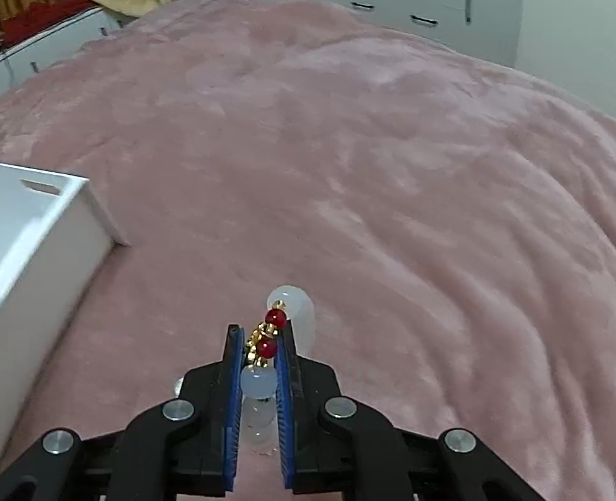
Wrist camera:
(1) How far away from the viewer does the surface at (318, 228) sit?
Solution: Approx. 36.1 cm.
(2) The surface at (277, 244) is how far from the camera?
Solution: Approx. 35.4 cm.
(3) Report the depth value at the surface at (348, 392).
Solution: Approx. 26.0 cm.
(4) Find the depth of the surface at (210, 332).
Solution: Approx. 30.3 cm.
